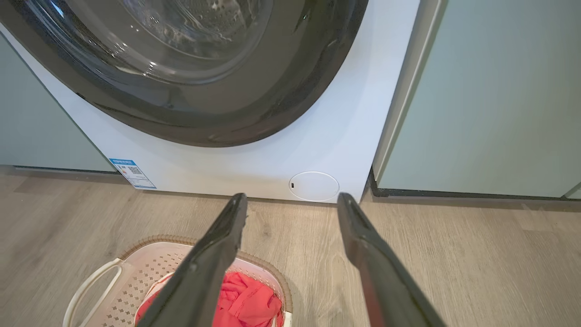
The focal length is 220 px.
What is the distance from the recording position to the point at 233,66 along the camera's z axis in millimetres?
309

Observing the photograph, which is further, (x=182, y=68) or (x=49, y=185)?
(x=49, y=185)

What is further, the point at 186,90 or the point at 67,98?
the point at 67,98

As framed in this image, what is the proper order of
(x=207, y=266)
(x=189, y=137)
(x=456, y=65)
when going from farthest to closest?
(x=189, y=137), (x=456, y=65), (x=207, y=266)

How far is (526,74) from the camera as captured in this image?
289 mm

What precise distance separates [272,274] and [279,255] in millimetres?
164

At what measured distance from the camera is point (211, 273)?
72 mm

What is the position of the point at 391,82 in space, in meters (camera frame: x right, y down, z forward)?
(0.142, -0.110, 0.307)

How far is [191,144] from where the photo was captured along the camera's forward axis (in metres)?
0.39

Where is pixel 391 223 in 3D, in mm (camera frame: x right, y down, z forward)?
(248, 148, 536)

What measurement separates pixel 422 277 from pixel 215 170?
491 mm

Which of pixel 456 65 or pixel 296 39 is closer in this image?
pixel 296 39

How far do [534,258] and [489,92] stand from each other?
0.42 meters

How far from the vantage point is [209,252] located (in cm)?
7.6

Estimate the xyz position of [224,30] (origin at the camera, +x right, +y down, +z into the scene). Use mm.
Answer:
(-85, -174, 294)

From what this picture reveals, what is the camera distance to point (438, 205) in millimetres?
561

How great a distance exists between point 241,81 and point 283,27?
9.6 centimetres

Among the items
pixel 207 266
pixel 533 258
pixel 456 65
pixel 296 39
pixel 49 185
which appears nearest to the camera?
pixel 207 266

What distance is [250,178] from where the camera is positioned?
50.6 centimetres

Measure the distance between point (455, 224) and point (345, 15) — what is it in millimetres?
544

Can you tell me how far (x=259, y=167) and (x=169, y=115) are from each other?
194 millimetres

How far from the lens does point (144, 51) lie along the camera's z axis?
0.33 m

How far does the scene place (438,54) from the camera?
0.28 meters
